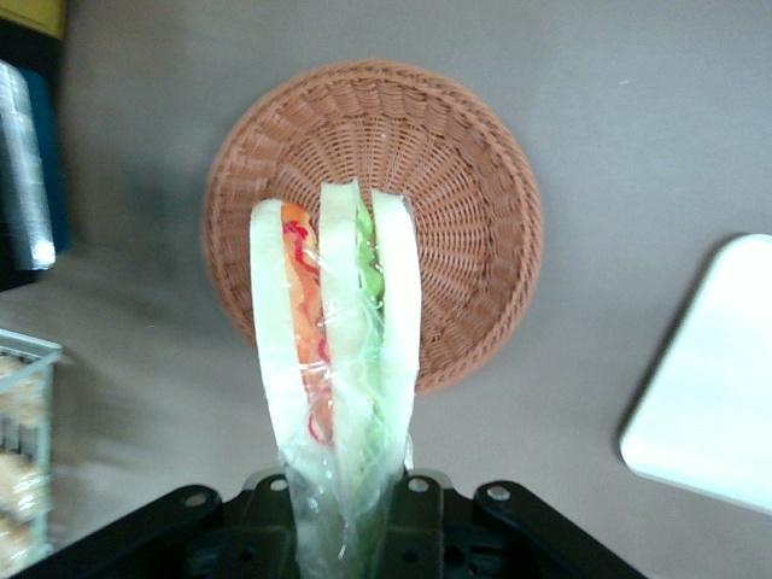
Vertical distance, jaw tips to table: 310 mm
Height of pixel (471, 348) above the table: 53 mm
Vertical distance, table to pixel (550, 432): 0 mm
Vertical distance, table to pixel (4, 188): 96 mm
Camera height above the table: 449 mm
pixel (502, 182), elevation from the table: 40 mm
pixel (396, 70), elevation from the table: 51 mm
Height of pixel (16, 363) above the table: 37 mm
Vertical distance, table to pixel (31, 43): 44 mm
